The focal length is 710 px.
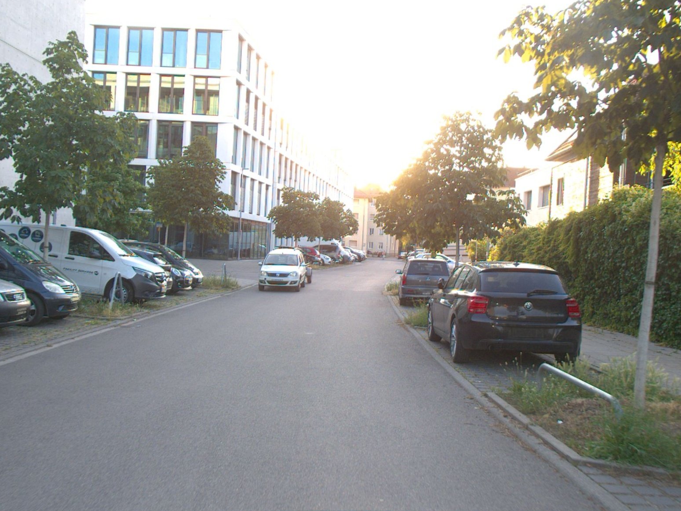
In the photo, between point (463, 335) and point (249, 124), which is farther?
point (249, 124)

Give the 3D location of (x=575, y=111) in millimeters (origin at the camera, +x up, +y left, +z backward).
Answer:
(1278, -2183, -6661)

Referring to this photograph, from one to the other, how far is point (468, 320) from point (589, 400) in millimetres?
2947

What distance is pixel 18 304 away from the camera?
1132 centimetres

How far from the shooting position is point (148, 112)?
54.3 m

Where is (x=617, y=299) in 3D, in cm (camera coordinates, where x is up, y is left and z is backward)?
(-95, -622, -1619)

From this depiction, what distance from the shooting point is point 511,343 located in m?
9.65

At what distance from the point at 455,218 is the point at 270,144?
5189cm

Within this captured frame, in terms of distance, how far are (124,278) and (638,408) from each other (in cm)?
1374

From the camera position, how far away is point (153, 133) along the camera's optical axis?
54.6 metres

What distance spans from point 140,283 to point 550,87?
44.8 feet

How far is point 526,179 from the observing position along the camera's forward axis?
65.3m

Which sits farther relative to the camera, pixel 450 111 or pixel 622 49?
pixel 450 111

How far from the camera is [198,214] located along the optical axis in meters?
27.8

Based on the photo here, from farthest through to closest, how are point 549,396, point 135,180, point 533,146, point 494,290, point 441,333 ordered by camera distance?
point 135,180
point 441,333
point 494,290
point 533,146
point 549,396

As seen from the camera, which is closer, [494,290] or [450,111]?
[494,290]

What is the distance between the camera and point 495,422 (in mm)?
6757

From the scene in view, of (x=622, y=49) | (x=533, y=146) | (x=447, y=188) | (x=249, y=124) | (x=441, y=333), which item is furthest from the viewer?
(x=249, y=124)

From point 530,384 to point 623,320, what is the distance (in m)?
9.32

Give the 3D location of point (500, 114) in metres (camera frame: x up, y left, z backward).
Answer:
(1.34, -1.58, -7.09)

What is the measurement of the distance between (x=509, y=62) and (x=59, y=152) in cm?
1065

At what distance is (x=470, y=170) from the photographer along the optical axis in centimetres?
1607

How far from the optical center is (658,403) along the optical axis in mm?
6786
